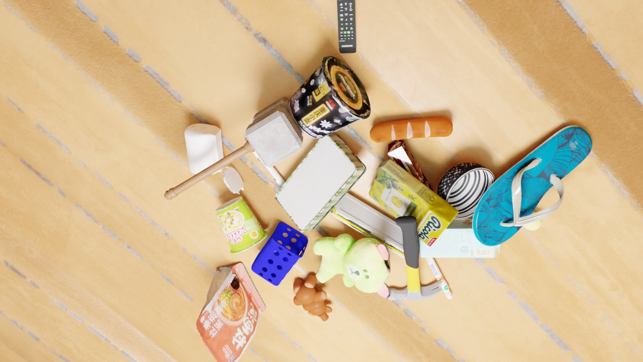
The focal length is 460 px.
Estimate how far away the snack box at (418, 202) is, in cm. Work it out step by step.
Edge pixels: (375, 173), (446, 228)
Real size ≈ 18.3 cm
Size in the image = √((446 - 375)² + (228 - 173)²) = 90 px
Depth = focal length · real size / size in the image = 460 · 18.3 / 90 = 93.5 cm
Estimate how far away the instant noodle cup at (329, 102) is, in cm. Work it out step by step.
Edge pixels: (292, 112), (361, 82)
Real size ≈ 14.7 cm
Size in the image = √((361 - 292)² + (112 - 82)²) = 75 px
Depth = focal length · real size / size in the image = 460 · 14.7 / 75 = 90.2 cm
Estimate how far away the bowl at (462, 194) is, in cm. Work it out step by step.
Edge pixels: (485, 167), (454, 218)
Real size ≈ 12.2 cm
Size in the image = √((485 - 454)² + (218 - 167)²) = 60 px
Depth = focal length · real size / size in the image = 460 · 12.2 / 60 = 93.5 cm
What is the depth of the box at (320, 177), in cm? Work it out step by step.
Edge pixels: (349, 147), (287, 214)
Real size ≈ 19.6 cm
Size in the image = √((349 - 287)² + (214 - 147)²) = 91 px
Depth = focal length · real size / size in the image = 460 · 19.6 / 91 = 99.1 cm
